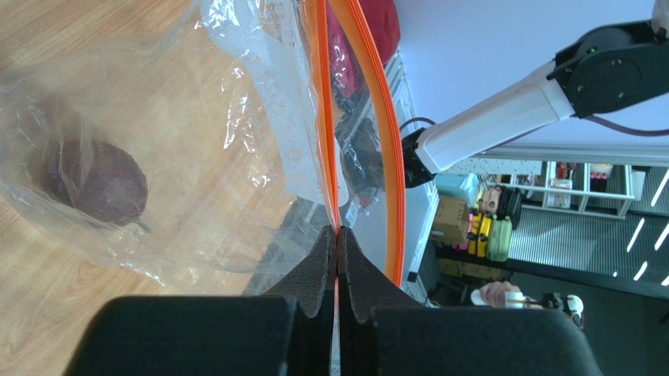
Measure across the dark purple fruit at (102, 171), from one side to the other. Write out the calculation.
Actual size ≈ 5.6 cm
Opposite edges: (83, 212), (115, 146)
Apparent size = sqrt((115 - 83)^2 + (212 - 146)^2) = 73 px
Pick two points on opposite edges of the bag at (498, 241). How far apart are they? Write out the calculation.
Actual size ≈ 45.6 cm
Opposite edges: (496, 261), (502, 219)
Apparent size = sqrt((502 - 496)^2 + (261 - 219)^2) = 42 px
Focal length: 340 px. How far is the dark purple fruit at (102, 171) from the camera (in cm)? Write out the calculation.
Depth = focal length * actual size / apparent size = 340 * 5.6 / 73 = 26.1 cm
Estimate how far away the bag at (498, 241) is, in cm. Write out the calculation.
Depth = focal length * actual size / apparent size = 340 * 45.6 / 42 = 369.1 cm
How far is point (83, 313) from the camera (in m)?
0.263
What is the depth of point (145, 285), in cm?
30.4
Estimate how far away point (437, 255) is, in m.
4.008
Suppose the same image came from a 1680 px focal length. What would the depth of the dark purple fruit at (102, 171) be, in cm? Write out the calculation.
Depth = focal length * actual size / apparent size = 1680 * 5.6 / 73 = 128.9 cm
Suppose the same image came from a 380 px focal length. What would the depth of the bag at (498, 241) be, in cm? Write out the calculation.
Depth = focal length * actual size / apparent size = 380 * 45.6 / 42 = 412.6 cm
